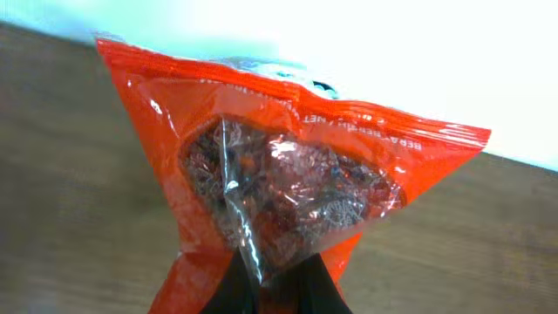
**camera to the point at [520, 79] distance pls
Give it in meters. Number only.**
0.243

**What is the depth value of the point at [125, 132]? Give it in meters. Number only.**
0.291

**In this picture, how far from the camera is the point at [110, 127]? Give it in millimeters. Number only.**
291

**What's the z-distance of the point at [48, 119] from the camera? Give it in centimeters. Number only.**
28.5

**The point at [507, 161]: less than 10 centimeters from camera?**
Nope

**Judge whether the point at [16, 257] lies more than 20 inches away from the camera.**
Nope

